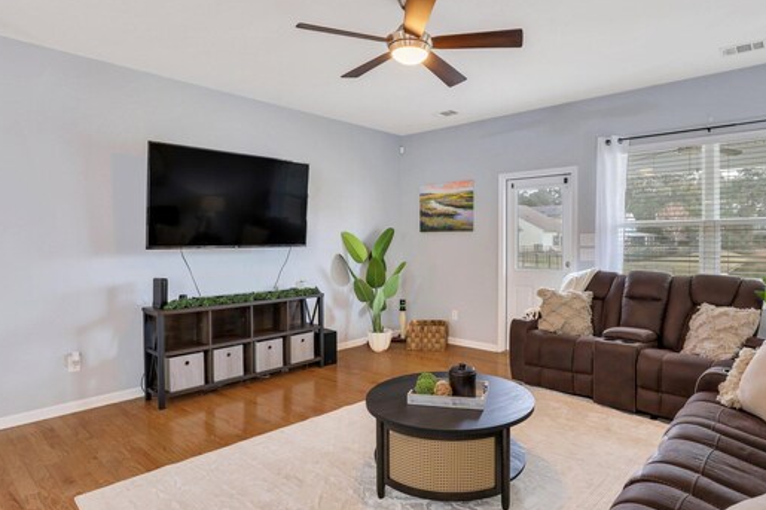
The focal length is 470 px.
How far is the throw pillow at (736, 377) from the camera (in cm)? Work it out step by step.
Edge pixels: (745, 347), (727, 407)
Real size ≈ 31.9 cm
Apparent size = √((745 - 727)² + (407 - 347)²) = 63 px
Depth = focal length × real size / apparent size = 470 × 31.9 / 63 = 238.0 cm
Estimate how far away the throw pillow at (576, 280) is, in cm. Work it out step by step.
Edge pixels: (559, 290), (597, 270)
Real size ≈ 39.1 cm
Apparent size = √((597 - 559)² + (290 - 270)²) = 43 px
Depth = focal length × real size / apparent size = 470 × 39.1 / 43 = 427.4 cm
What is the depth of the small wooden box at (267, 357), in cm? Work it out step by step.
Edge pixels: (268, 339), (268, 371)
Real size ≈ 29.6 cm
Apparent size = 371 - 339 = 32 px
Depth = focal length × real size / apparent size = 470 × 29.6 / 32 = 434.8 cm
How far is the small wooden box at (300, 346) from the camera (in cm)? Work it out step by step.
Edge pixels: (301, 333), (301, 362)
Real size ≈ 28.7 cm
Apparent size = 362 - 333 = 29 px
Depth = focal length × real size / apparent size = 470 × 28.7 / 29 = 465.1 cm
